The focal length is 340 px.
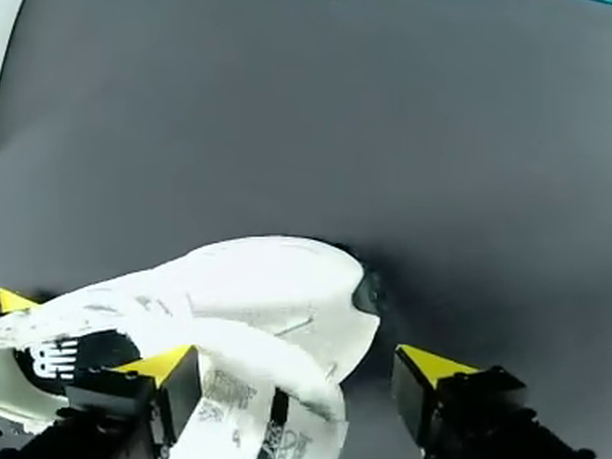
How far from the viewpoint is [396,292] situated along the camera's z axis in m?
0.196

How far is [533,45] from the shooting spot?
0.653 ft

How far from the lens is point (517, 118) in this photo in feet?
0.644

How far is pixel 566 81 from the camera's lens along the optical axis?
7.62 inches

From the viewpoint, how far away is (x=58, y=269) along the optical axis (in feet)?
0.737

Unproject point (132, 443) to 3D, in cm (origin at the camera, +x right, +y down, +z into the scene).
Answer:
(-3.8, 4.8, 5.7)

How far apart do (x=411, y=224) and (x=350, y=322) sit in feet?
0.260

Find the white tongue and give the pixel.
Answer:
(250, 450)

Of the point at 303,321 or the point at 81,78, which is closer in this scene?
the point at 303,321

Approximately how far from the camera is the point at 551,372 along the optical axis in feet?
0.581

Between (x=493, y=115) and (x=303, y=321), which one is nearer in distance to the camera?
(x=303, y=321)

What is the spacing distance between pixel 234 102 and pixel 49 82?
0.223m

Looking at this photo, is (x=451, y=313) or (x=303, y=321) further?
(x=451, y=313)

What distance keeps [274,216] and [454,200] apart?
11.4cm

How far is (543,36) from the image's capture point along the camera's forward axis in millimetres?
199

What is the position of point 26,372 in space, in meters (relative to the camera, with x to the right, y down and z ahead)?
(-0.216, 0.113, 0.178)

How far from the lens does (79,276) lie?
0.726 feet

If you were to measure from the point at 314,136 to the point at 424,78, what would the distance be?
0.288ft
